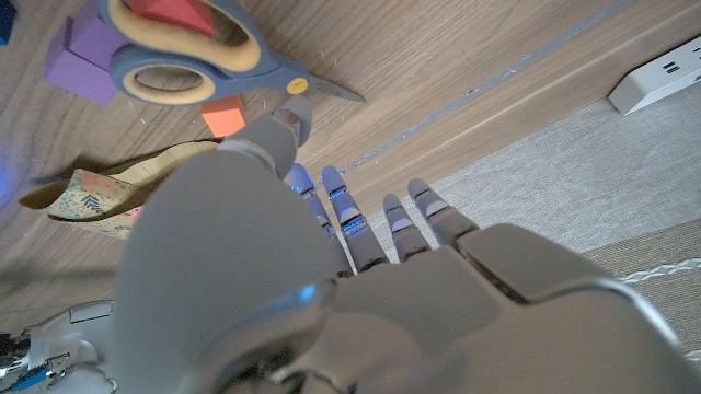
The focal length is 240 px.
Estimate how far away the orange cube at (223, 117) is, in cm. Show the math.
Real span ≈ 3.0 cm
Edges: (206, 122), (244, 112)
Span in pixels = √((244 - 206)² + (122 - 112)²) = 39 px
Distance from the camera = focal length × real span / span in pixels = 240 × 3.0 / 39 = 18.5 cm
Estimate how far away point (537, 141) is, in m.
0.50
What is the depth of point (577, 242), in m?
0.44
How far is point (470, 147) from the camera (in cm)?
47.0
